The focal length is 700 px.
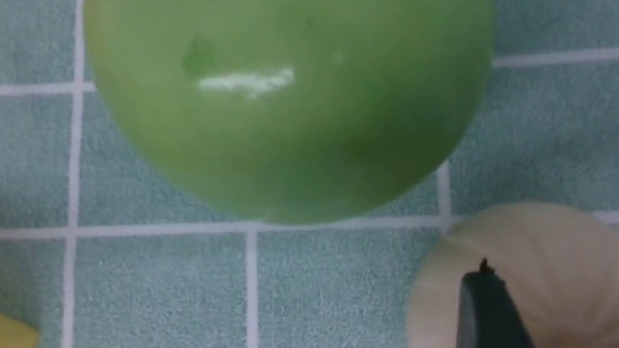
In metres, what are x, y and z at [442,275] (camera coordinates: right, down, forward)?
(0.027, 0.021, 0.144)

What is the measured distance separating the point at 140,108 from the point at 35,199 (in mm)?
78

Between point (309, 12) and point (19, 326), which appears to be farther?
point (19, 326)

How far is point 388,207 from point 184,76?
0.073m

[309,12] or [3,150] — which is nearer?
[309,12]

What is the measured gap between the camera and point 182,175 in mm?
133

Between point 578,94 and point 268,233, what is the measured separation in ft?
0.275

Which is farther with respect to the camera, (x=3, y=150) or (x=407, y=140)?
(x=3, y=150)

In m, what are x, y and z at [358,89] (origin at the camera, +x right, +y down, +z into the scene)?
(0.008, -0.014, 0.119)

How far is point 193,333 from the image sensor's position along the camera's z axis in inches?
6.95

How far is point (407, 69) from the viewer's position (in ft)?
0.399

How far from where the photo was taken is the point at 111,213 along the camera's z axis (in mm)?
183

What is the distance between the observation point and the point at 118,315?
0.179 meters

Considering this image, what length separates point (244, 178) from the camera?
0.127 m

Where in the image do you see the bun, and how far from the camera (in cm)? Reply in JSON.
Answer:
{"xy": [560, 253], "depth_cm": 14.1}

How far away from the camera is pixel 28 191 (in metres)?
0.187

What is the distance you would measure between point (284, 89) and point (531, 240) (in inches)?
2.45

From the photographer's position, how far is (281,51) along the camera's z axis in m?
0.115
